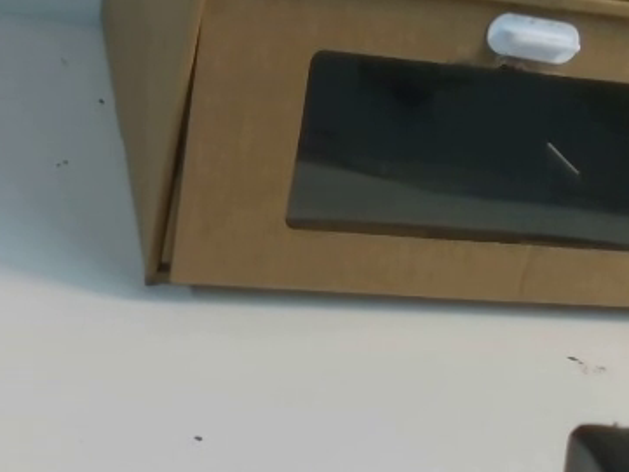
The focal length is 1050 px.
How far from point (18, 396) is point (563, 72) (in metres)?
0.242

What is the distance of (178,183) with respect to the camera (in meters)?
0.407

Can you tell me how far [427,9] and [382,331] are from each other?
5.05 inches

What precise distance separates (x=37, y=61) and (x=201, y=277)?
237 millimetres

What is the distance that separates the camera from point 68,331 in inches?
15.12

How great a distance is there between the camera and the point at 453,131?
0.429 metres

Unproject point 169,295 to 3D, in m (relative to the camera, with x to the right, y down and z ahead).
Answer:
(-0.058, 0.024, 0.420)

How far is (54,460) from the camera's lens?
32.4 centimetres

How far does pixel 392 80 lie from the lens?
41.1cm

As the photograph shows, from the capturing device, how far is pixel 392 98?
1.360 feet

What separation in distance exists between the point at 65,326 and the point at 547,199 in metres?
0.208

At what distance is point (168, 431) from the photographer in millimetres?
348

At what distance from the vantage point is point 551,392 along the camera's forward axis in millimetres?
421

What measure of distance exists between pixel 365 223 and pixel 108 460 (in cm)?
15.5

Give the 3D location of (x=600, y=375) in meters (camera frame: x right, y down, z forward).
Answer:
(0.116, 0.057, 0.440)

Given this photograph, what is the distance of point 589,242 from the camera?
468 millimetres

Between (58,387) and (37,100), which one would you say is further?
(37,100)

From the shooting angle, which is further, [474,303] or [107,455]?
[474,303]

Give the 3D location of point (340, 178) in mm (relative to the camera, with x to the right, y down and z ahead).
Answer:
(10, -23, 423)

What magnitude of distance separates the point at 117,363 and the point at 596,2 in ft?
0.733
